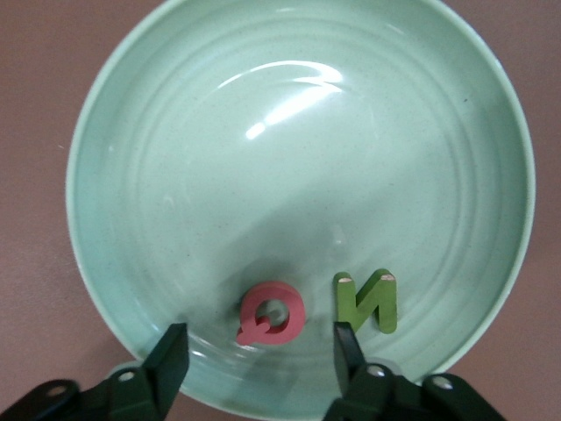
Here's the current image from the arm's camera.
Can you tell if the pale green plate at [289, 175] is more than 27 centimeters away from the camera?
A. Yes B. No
B

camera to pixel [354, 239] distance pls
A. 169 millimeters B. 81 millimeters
A

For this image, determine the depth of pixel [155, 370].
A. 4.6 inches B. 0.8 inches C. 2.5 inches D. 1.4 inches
A

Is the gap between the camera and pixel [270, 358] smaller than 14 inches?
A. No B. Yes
B

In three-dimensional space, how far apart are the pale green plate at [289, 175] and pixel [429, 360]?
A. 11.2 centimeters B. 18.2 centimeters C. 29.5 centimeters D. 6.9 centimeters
A

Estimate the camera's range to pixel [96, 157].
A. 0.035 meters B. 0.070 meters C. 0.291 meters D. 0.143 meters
D

